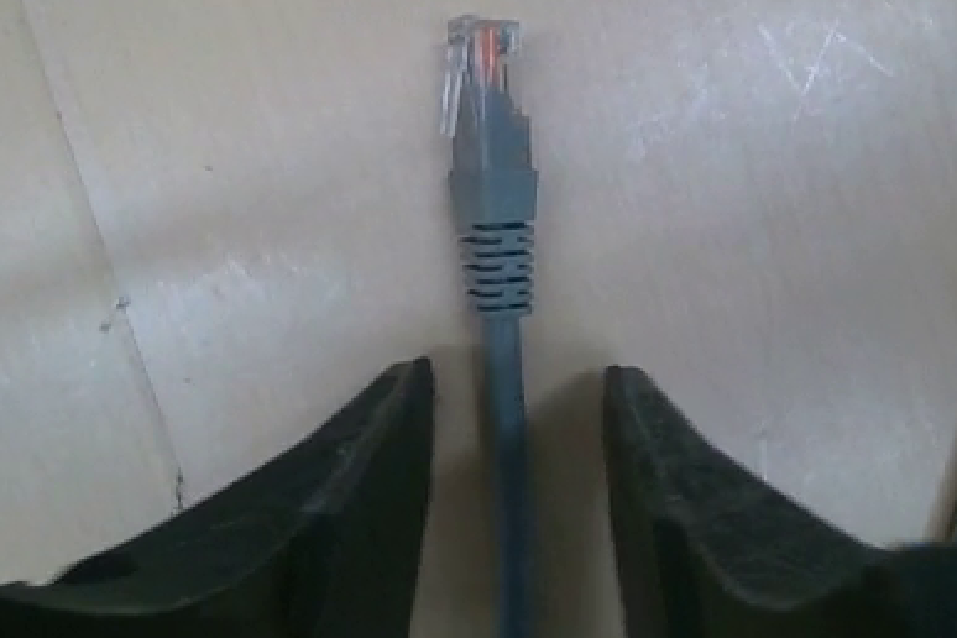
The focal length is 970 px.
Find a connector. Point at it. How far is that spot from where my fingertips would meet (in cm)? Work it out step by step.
Where the fingertips would meet: pixel (517, 384), depth ≈ 14.9 cm
Connector: pixel (490, 171), depth ≈ 14.0 cm
Forward = object depth - fingertip depth = 14.0 - 14.9 = -0.9 cm
Right of the fingertips ≈ -0.4 cm
Down from the fingertips ≈ -3.2 cm
Straight-line distance = √(forward² + right² + down²) = √((-0.9)² + (-0.4)² + (-3.2)²) = 3.3 cm
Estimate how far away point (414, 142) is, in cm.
15.0
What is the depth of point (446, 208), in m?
0.151
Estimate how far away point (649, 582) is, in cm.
9.8
